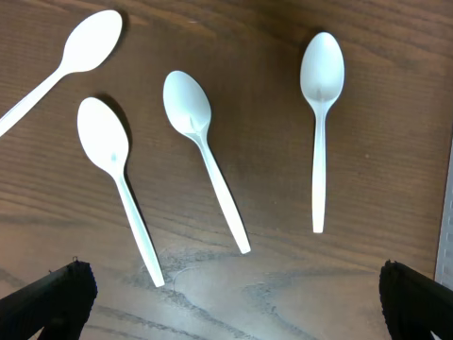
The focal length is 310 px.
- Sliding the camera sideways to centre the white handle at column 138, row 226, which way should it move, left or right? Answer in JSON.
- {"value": "left"}
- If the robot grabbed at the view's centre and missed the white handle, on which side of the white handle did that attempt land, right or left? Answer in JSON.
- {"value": "right"}
